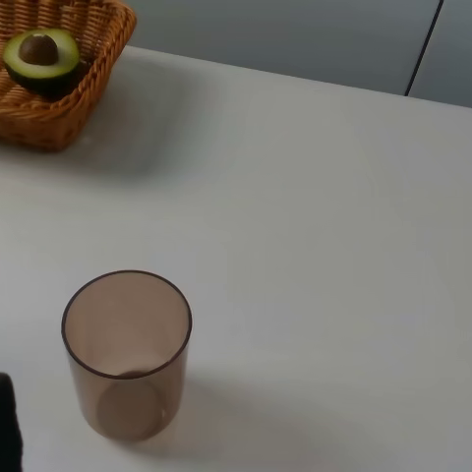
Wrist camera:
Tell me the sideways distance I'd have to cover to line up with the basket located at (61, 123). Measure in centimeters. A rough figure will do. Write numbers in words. Left by fourteen centimetres
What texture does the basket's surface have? Woven, like wicker
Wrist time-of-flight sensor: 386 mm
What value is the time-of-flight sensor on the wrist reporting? The wrist time-of-flight sensor reads 386 mm.
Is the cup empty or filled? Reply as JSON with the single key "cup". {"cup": "empty"}
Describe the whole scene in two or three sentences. A see-through brownish cup stands on a plain white surface. In the upper left corner, a brown woven basket holds half an avocado with its pit still in. A dark object pokes in at the lower left edge, and grey panels are visible behind the surface.
